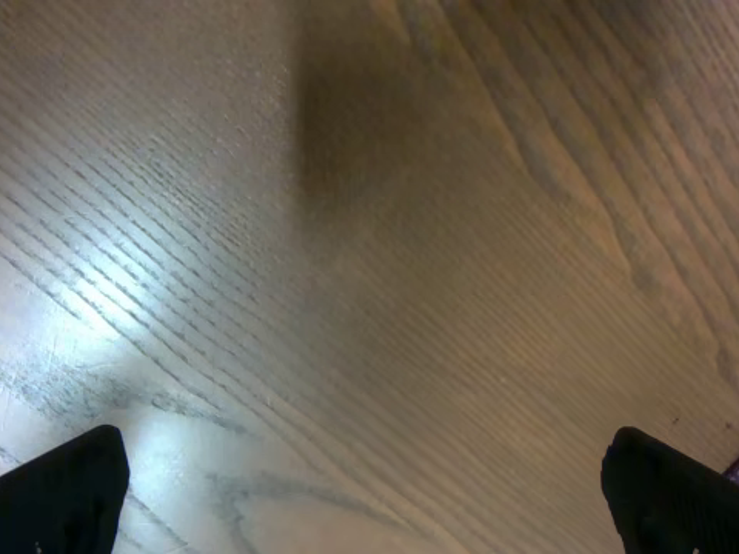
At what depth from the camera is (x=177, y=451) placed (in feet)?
0.786

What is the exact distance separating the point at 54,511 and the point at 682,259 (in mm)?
289

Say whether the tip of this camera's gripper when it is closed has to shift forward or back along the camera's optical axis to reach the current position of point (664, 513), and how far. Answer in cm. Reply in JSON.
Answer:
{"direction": "back", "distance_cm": 1.8}

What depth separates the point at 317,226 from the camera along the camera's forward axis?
0.223 metres

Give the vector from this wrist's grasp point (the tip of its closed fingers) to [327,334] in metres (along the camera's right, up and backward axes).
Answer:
(-0.018, 0.007, -0.143)

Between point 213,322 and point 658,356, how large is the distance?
0.239 meters

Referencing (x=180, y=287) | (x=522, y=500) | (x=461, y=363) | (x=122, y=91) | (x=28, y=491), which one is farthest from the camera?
(x=522, y=500)

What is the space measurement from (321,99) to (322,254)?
0.219ft

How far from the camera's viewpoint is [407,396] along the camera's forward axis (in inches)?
10.03

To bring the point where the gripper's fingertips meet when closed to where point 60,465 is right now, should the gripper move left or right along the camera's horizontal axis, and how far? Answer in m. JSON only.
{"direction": "left", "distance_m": 0.046}

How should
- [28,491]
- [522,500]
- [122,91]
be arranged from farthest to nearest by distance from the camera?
[522,500], [122,91], [28,491]

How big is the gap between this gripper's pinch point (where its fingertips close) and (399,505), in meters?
0.201

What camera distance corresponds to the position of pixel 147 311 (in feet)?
0.718

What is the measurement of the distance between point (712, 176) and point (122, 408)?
1.020ft

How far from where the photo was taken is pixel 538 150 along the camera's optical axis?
0.764 feet

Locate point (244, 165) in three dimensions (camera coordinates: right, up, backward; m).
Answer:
(-0.053, 0.047, -0.210)

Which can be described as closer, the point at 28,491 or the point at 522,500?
the point at 28,491

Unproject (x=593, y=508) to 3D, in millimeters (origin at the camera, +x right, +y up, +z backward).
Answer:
(135, -140, -301)

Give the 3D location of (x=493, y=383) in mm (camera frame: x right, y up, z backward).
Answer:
(65, -56, -263)

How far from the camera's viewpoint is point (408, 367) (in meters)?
0.251

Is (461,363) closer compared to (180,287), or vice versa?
(180,287)

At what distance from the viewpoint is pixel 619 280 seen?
0.855ft

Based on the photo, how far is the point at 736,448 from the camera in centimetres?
31.0

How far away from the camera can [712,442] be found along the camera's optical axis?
30.5 cm

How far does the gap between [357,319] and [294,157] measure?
0.080 m

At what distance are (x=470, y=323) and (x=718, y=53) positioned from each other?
17.4 centimetres

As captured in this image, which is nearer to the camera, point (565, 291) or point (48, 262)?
point (48, 262)
